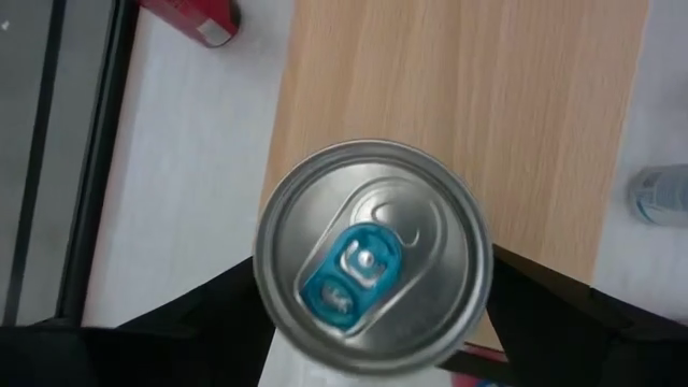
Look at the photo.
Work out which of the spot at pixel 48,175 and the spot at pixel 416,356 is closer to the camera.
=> spot at pixel 416,356
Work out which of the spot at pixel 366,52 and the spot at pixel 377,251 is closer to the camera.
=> spot at pixel 377,251
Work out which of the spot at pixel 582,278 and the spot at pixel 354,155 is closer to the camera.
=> spot at pixel 354,155
